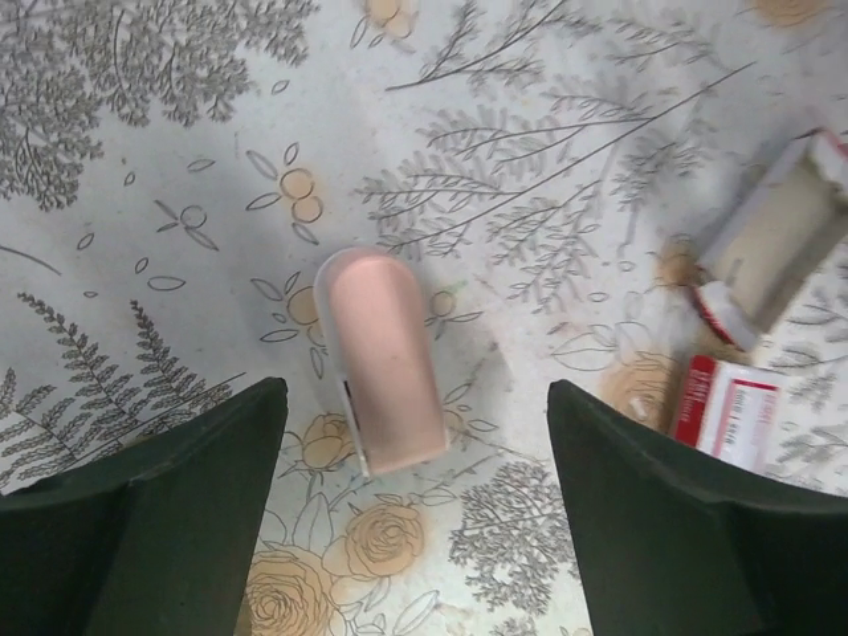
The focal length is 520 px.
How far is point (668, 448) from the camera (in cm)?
9.3
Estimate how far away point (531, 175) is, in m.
0.17
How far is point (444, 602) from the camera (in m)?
0.18
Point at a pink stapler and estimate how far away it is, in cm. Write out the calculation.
Position in the image: (369, 301)
Opposite edges: (334, 368), (428, 346)
Size in pixels = sqrt((428 - 334)**2 + (368 - 346)**2) = 97 px
Physical size ~ 2.5 cm
Distance from the camera = focal length * physical size / size in pixels = 520 * 2.5 / 97 = 13.4 cm
